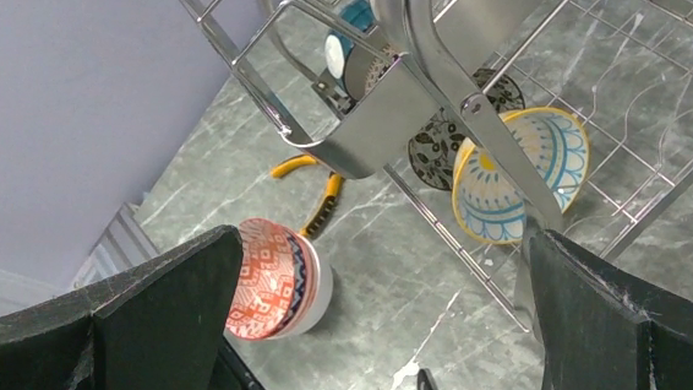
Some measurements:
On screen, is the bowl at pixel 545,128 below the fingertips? no
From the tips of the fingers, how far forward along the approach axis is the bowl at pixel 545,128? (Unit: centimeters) 22.2
